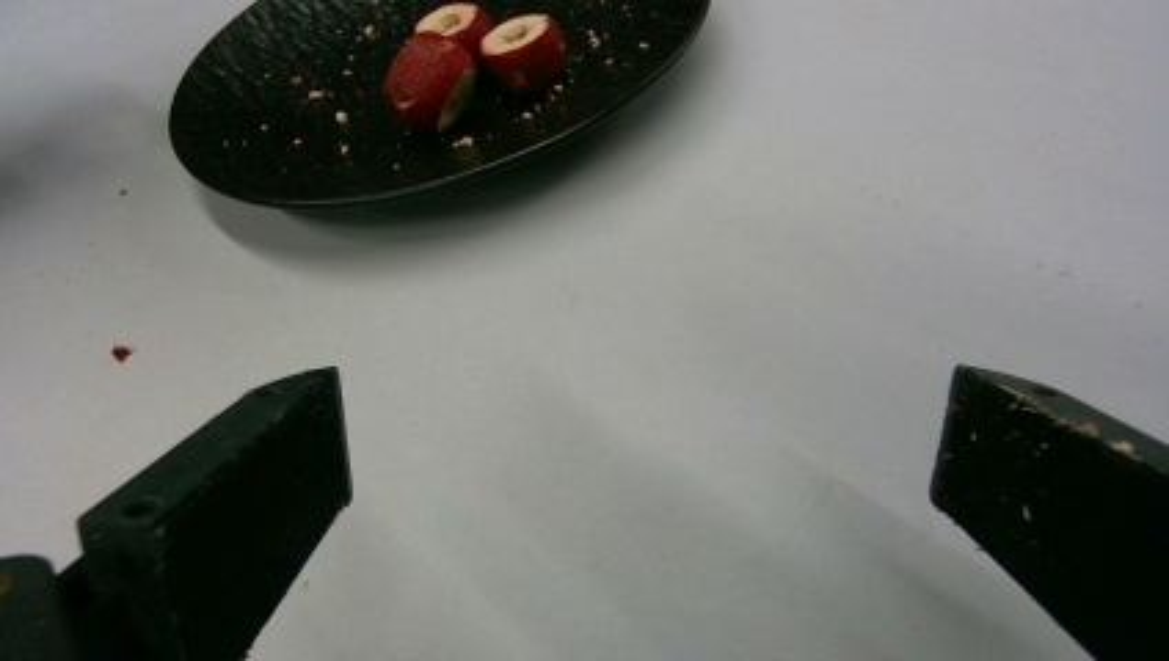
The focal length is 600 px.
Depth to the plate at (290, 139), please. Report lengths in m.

Roughly 0.214 metres from the viewpoint.

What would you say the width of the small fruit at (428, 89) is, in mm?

The small fruit at (428, 89): about 25 millimetres.

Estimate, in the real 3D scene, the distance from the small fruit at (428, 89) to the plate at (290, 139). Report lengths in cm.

Roughly 6.6 centimetres in a straight line.

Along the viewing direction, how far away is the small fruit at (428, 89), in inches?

Approximately 7.2 inches.

